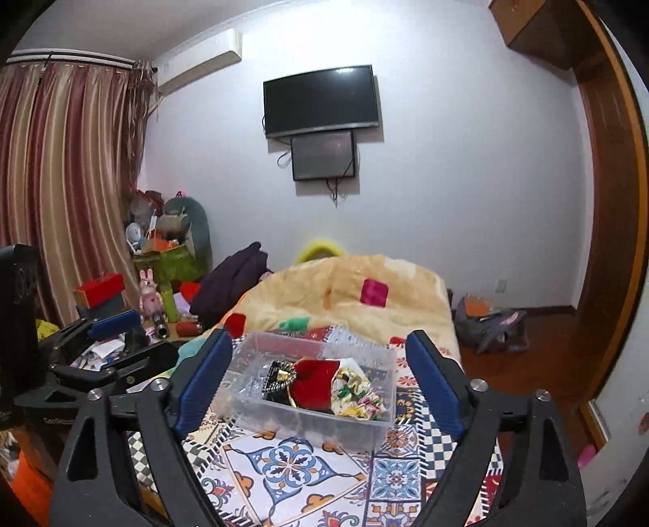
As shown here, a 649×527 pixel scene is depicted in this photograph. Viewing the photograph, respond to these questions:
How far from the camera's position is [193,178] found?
173.7cm

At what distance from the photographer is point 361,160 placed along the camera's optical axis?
55.94 inches

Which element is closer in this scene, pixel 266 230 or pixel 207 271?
pixel 266 230

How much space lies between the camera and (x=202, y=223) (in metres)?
1.735

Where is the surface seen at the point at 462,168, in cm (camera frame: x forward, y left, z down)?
(126.7, -89.0, -61.9)

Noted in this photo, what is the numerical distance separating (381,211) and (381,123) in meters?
0.562

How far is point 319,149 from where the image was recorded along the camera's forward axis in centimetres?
138.7

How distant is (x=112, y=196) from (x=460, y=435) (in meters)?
2.203

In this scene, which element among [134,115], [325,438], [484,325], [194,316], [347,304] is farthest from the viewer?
[134,115]

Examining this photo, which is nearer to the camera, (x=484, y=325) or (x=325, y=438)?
(x=325, y=438)

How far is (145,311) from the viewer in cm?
104.4

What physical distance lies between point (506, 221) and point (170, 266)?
2.290 meters

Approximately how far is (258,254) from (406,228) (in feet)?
3.011

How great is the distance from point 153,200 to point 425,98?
214.6cm

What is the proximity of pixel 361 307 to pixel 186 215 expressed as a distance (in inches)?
60.95

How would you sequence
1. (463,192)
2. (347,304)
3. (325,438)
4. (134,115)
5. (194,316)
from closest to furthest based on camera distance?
(325,438) → (347,304) → (194,316) → (463,192) → (134,115)

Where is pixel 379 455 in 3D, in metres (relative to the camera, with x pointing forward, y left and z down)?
(0.256, -0.081, 0.246)

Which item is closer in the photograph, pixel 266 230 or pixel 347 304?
pixel 347 304

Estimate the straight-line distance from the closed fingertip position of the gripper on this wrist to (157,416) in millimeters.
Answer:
90

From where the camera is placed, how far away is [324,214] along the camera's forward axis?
5.227ft

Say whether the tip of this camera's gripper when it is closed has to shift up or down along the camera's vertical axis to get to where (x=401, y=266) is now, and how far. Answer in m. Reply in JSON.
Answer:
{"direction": "up", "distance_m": 0.047}

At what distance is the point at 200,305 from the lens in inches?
36.06

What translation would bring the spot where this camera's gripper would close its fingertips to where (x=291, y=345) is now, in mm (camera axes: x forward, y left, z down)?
(298, 47, 99)

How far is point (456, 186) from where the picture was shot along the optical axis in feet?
4.313

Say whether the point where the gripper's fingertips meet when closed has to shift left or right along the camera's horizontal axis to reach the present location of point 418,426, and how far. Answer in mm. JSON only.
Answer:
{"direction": "right", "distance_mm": 149}

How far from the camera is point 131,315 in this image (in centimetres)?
18.7

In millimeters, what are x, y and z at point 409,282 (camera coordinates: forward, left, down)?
(791, -304, 45)
